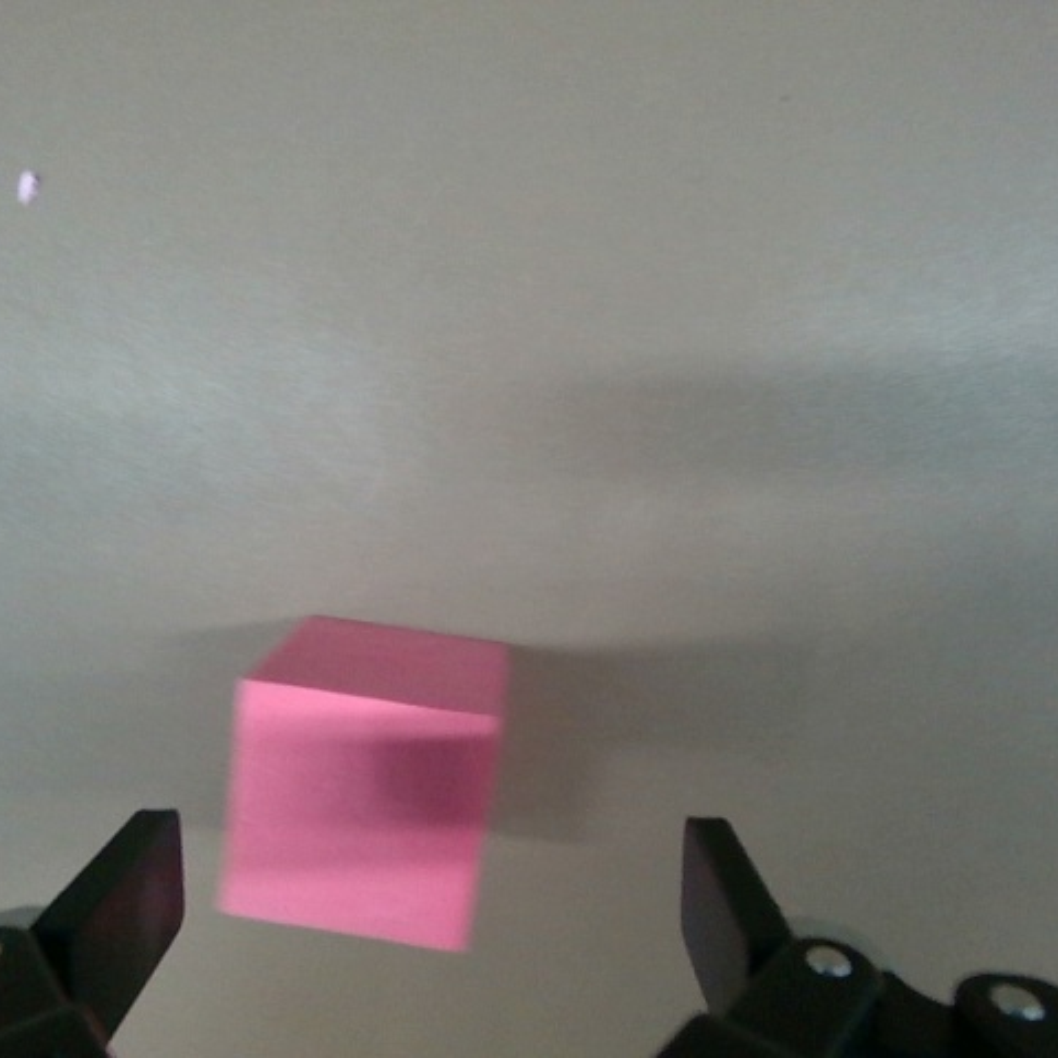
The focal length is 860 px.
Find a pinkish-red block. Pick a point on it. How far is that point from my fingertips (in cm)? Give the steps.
Where the fingertips would meet: at (433, 861), depth ≈ 16.4 cm
Pinkish-red block: at (364, 810), depth ≈ 19.9 cm
Ahead = object depth - fingertip depth = 19.9 - 16.4 = 3.5 cm
Right of the fingertips ≈ -1.8 cm
Down from the fingertips ≈ 0.1 cm
Straight-line distance = √(ahead² + right² + down²) = √(3.5² + (-1.8)² + 0.1²) = 3.9 cm
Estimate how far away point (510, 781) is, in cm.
25.8
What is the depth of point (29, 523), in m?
0.253
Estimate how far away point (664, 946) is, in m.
0.263
